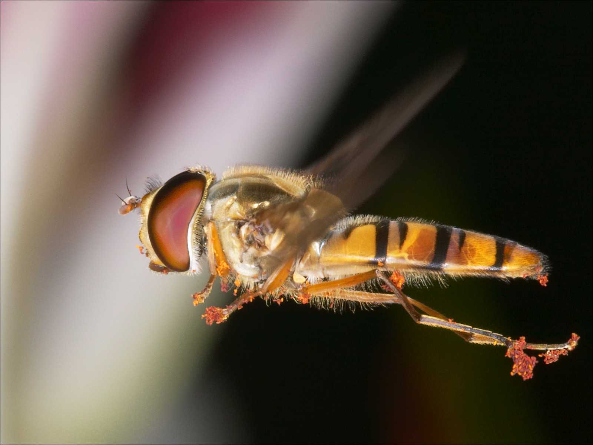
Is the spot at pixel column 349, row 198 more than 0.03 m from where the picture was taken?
no

